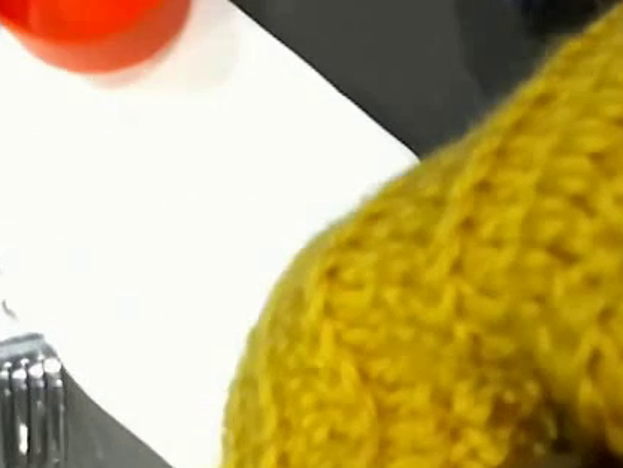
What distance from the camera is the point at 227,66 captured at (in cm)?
42.6

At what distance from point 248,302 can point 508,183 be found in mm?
281

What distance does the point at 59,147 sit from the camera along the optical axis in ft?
1.440

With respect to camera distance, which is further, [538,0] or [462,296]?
[538,0]

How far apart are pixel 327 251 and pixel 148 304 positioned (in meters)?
0.272

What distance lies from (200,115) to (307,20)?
5.4 centimetres

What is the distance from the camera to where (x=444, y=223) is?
0.499ft

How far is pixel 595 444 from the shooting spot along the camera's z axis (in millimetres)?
135

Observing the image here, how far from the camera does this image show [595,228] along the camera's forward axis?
0.450 feet

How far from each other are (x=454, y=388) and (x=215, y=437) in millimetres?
291

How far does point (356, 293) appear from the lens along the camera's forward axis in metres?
0.159

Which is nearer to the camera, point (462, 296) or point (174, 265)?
point (462, 296)

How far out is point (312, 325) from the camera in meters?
0.161

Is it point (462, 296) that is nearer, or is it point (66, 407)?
point (462, 296)

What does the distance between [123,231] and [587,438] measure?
320 millimetres

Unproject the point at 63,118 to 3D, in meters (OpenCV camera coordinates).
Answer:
(-0.093, -0.043, 0.439)

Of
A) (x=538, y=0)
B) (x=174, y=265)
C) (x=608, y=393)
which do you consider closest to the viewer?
(x=608, y=393)

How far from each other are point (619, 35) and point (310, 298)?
0.059 m

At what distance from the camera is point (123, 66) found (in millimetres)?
424

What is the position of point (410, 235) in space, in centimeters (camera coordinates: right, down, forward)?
(1.4, 0.0, 15.9)

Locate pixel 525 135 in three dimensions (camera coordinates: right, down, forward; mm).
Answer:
(30, -14, 150)

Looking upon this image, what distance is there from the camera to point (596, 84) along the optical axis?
14.9 cm

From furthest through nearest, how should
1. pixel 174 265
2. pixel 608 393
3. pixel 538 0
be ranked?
pixel 174 265
pixel 538 0
pixel 608 393
